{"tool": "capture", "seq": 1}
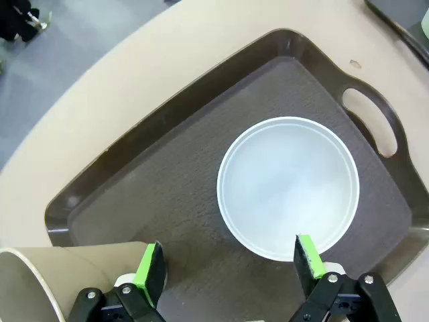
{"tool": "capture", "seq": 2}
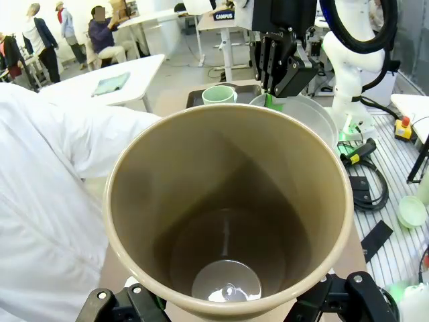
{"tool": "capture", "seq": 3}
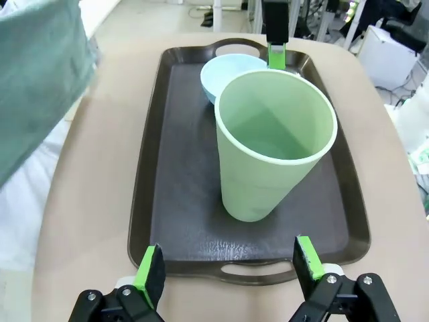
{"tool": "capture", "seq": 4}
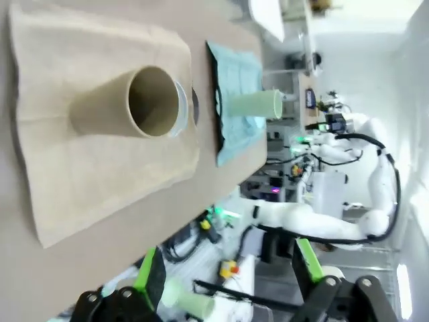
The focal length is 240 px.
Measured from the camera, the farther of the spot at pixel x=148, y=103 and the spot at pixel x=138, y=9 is the spot at pixel x=138, y=9.
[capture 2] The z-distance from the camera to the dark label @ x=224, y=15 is 2066 mm.
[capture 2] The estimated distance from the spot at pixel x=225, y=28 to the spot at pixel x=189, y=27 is 4016 mm.
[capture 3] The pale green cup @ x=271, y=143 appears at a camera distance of 261 mm.
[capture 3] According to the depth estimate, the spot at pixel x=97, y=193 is 302 mm from the camera.
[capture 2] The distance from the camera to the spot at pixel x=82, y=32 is 4337 mm.
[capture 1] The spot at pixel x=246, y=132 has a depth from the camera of 194 mm.
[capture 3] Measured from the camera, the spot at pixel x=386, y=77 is 1697 mm away.
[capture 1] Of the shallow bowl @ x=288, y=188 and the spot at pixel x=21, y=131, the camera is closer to the shallow bowl @ x=288, y=188.
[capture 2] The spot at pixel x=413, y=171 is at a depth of 600 mm.
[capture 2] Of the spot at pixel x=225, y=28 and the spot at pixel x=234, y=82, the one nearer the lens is the spot at pixel x=234, y=82.
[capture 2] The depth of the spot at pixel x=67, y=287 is 390 mm.
